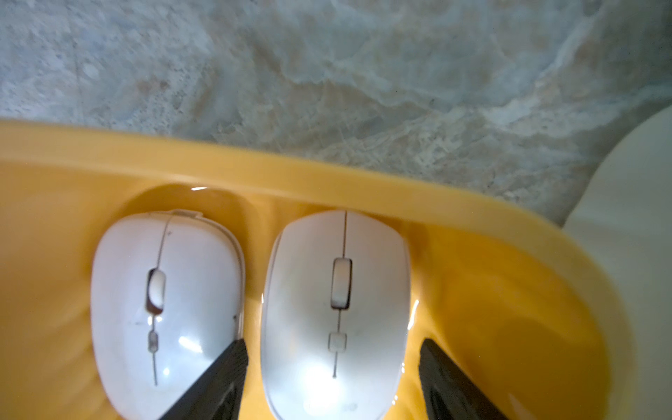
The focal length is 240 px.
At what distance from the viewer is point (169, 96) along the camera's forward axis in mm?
95

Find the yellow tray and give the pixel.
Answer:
(327, 178)

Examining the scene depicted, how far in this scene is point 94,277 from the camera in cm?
9.0

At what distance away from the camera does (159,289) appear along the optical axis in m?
0.087

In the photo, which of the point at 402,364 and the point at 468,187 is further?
the point at 468,187

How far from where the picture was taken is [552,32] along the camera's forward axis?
0.089 meters

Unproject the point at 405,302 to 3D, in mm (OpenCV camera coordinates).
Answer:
(26, 29, 83)

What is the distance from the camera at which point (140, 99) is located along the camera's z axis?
95 mm

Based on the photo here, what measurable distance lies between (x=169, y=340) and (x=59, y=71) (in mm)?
107

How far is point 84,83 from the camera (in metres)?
0.093

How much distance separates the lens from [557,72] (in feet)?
0.304

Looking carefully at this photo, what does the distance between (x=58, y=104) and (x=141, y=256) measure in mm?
69

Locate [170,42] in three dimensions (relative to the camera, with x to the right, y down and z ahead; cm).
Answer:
(-6.1, -6.1, 9.0)

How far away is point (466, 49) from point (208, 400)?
14.1 cm

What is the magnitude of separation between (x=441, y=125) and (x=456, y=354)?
0.086 metres

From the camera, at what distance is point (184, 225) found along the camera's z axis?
89 mm
